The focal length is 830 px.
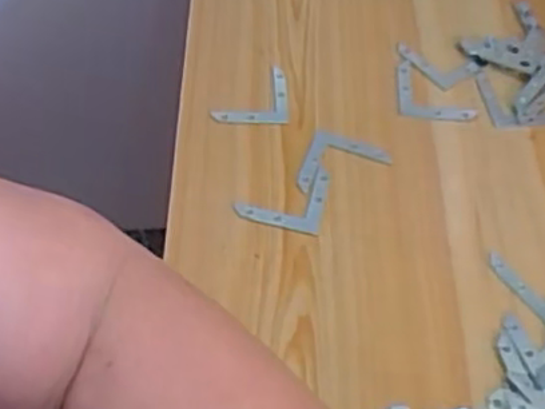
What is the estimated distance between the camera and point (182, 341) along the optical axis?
29.7 cm

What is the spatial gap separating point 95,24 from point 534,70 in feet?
0.926

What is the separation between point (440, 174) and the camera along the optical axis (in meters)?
0.445

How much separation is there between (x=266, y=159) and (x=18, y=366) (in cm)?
19.9

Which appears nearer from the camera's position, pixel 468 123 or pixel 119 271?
pixel 119 271

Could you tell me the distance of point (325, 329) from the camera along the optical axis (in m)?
0.383

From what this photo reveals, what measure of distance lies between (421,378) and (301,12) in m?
0.248

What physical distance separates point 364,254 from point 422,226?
35 millimetres

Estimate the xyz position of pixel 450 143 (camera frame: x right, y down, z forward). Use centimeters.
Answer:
(9.7, -3.3, 46.1)

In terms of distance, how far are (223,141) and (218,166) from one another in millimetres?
18

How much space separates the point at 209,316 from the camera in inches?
12.13

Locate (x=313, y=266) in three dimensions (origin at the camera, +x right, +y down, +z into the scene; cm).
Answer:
(1.9, 3.0, 40.1)

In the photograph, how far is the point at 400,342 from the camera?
0.380m

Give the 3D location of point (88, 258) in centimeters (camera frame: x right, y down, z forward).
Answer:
(-6.7, 2.0, 30.0)

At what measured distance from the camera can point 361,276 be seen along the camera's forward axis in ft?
1.322

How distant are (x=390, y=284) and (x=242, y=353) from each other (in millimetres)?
123

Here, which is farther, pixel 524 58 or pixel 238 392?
pixel 524 58

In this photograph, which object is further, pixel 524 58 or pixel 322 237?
pixel 524 58

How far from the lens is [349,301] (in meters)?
0.394

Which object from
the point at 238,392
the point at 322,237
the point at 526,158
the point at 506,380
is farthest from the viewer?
the point at 526,158

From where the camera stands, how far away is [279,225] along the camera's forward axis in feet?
1.353

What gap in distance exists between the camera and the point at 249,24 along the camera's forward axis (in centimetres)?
50.7

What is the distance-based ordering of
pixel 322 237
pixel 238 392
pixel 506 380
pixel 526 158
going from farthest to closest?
pixel 526 158, pixel 322 237, pixel 506 380, pixel 238 392
